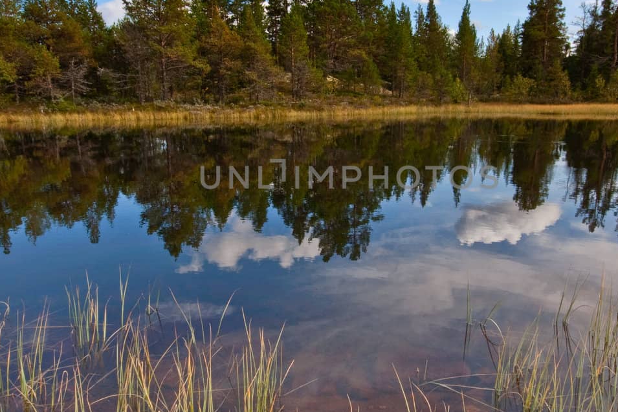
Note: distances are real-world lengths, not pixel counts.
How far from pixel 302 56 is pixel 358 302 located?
44543 mm

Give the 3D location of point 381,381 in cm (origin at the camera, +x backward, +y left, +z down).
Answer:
(-424, -67, 158)

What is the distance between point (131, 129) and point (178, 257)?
91.4ft

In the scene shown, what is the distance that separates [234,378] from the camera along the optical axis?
4.40 meters

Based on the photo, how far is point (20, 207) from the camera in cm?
1142

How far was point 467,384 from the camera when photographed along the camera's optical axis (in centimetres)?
411

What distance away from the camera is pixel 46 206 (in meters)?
11.5

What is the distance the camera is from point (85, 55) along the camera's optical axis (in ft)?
150

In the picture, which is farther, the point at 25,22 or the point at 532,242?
the point at 25,22

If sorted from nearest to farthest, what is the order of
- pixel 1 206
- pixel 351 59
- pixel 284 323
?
pixel 284 323 < pixel 1 206 < pixel 351 59

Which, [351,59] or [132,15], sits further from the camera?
[351,59]

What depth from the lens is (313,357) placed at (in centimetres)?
472

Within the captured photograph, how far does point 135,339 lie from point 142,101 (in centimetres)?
4611

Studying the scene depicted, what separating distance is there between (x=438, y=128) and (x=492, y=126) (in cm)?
446

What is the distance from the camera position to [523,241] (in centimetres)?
822

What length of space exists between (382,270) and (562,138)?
74.9 feet

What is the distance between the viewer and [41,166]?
17147mm

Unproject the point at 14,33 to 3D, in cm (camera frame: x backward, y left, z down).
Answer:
(-4208, 2581, -1541)

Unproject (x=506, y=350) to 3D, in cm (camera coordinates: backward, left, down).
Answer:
(-462, -201, 146)

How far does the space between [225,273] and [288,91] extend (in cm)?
4473

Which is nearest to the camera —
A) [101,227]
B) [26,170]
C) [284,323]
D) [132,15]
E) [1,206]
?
[284,323]

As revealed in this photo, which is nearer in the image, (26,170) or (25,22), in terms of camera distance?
(26,170)

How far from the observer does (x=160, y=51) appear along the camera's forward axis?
140 feet
